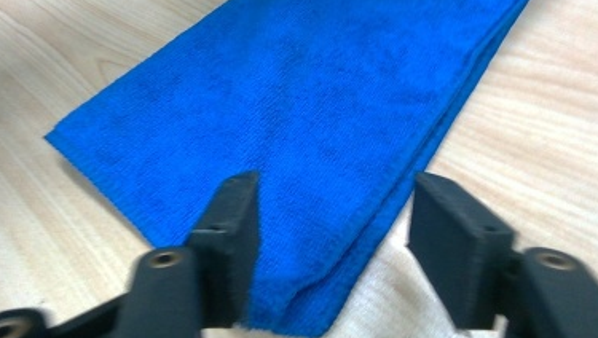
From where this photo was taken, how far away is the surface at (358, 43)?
17.8cm
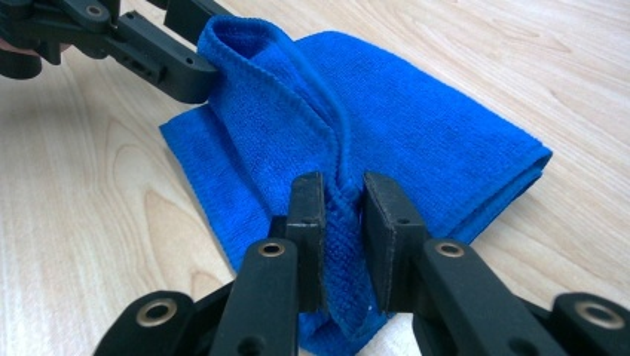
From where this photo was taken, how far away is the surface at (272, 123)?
11.7cm
